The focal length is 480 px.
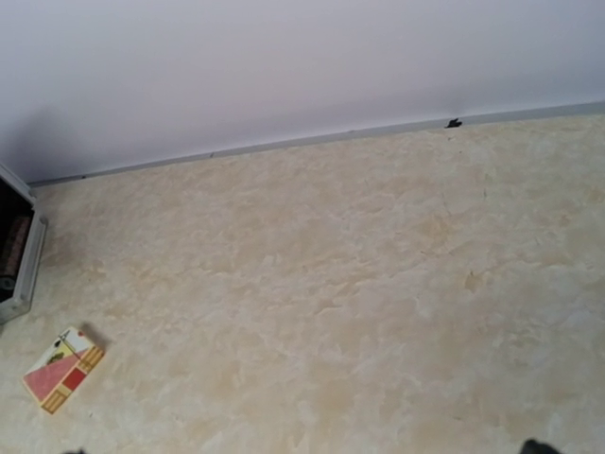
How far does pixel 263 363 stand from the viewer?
1.450ft

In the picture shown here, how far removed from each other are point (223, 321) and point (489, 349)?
0.262 metres

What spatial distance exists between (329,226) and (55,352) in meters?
0.348

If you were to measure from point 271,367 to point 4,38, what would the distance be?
0.632 m

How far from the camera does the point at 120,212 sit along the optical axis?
2.312 feet

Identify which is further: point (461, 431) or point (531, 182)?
point (531, 182)

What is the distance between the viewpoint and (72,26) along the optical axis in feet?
2.003

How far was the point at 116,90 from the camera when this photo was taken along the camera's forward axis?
68.8 centimetres

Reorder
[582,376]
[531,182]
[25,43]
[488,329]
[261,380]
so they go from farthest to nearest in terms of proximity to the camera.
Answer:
[25,43]
[531,182]
[261,380]
[488,329]
[582,376]

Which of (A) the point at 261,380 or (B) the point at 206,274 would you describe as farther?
(B) the point at 206,274

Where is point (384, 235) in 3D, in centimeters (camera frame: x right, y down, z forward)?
(9.0, 0.8, 50.0)

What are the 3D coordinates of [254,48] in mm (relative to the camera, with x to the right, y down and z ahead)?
(-55, -229, 596)

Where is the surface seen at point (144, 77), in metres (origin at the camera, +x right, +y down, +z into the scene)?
(-0.222, -0.217, 0.662)

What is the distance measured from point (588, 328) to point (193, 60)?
55.9cm

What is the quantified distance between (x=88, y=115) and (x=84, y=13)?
190 millimetres

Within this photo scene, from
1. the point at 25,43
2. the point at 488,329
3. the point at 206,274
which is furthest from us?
the point at 25,43

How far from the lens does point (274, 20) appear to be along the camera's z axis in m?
0.560

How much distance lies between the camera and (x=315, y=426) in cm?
38.3

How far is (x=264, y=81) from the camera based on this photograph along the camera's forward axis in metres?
0.634

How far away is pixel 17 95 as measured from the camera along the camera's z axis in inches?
28.65

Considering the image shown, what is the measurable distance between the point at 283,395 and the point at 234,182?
0.330m

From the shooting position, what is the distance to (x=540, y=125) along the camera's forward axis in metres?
0.533
